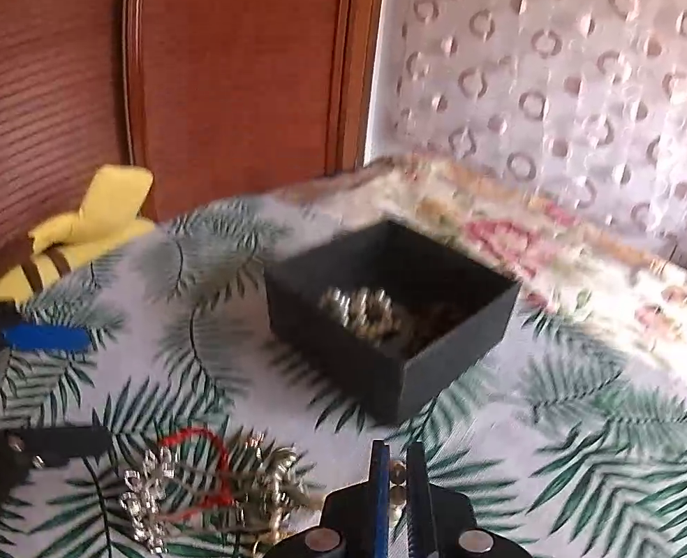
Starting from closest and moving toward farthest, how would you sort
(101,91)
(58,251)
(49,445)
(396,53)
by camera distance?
(49,445) < (58,251) < (101,91) < (396,53)

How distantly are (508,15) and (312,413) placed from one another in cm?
210.8

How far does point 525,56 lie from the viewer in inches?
67.33

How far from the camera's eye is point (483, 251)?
3.377ft

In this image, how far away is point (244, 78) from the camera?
1.045m

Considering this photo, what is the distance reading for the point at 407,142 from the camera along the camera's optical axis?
2.309 metres

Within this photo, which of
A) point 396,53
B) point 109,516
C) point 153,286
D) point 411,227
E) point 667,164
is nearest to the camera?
point 109,516

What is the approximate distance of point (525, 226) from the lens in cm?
119.7

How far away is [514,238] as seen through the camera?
3.679ft

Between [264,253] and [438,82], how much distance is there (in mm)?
1995

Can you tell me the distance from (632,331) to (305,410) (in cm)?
85.1

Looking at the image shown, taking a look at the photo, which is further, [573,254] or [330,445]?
[573,254]

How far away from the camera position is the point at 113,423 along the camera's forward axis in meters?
0.243

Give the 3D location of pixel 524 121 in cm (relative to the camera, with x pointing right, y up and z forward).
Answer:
(83.8, 79.5, 185.4)

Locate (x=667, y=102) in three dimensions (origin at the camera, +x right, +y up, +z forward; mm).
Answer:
(1347, 852, 1365)

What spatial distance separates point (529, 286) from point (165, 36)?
1.011m

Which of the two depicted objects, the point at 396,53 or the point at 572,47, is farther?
the point at 396,53

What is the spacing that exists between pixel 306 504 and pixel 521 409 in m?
0.153

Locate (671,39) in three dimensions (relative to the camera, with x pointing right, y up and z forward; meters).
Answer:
(1.320, 1.123, 1.226)

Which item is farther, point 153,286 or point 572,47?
point 572,47

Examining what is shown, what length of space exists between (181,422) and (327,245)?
0.533ft

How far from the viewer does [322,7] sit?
3.682 feet

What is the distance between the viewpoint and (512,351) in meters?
0.306
